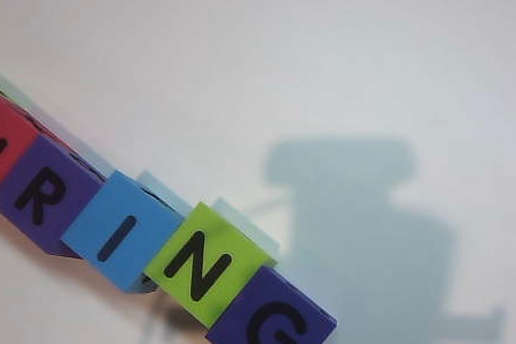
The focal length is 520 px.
> Suppose the frame were flipped horizontally; would the purple block at (271,329) then be rightward of the blue block at (125,225)?
No.
> Ranking the objects by how close they appear to the image's bottom edge, closest first, does the purple block at (271,329) rank above the blue block at (125,225)?
Yes.
